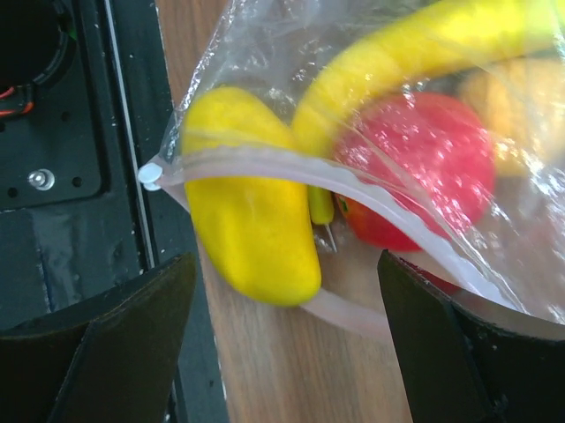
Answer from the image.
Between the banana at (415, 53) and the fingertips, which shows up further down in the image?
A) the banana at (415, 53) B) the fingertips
B

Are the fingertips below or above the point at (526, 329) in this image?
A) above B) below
A

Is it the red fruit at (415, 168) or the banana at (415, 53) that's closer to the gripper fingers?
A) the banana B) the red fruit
B

